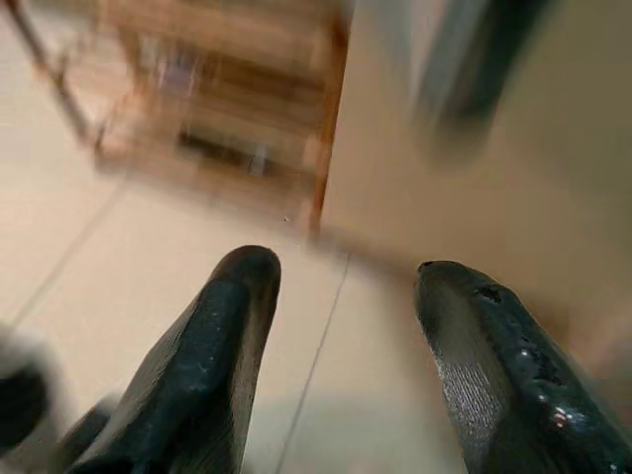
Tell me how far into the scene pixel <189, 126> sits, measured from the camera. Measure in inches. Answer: 34.5in
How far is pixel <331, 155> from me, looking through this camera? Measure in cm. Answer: 70.9cm
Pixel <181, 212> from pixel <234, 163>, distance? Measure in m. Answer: 0.163m
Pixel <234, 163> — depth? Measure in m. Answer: 0.889m
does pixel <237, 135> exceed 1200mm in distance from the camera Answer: no
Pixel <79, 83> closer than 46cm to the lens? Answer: no
